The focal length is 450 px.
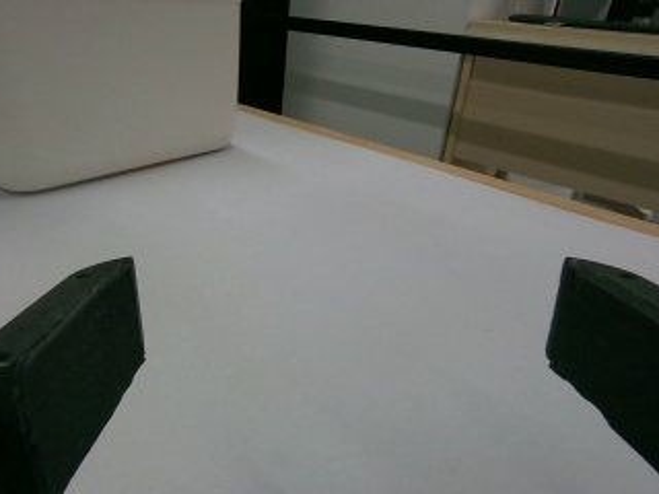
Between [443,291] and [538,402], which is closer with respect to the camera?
[538,402]

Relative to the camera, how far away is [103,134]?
0.36 m

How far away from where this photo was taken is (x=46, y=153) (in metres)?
0.33

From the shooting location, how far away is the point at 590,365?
0.290 ft

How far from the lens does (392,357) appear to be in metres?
0.23

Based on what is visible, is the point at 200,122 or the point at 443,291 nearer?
the point at 443,291

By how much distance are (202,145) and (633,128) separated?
1247mm

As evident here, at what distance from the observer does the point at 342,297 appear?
26.5 cm

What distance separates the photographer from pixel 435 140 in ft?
5.12

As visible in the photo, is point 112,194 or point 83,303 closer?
point 83,303

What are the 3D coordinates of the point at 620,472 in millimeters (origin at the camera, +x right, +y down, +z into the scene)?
(113, 88, 180)

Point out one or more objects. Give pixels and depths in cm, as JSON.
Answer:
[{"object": "bin", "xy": [85, 83], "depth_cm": 33.3}]

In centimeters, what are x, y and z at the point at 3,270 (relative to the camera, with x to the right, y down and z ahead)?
(-19.4, 1.4, 25.4)

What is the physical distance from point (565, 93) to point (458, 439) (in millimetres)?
1378

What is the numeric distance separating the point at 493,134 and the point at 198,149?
4.087 ft

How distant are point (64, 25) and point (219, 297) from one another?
0.23 metres

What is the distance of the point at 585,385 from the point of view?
8.9 centimetres

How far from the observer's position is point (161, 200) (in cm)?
35.8
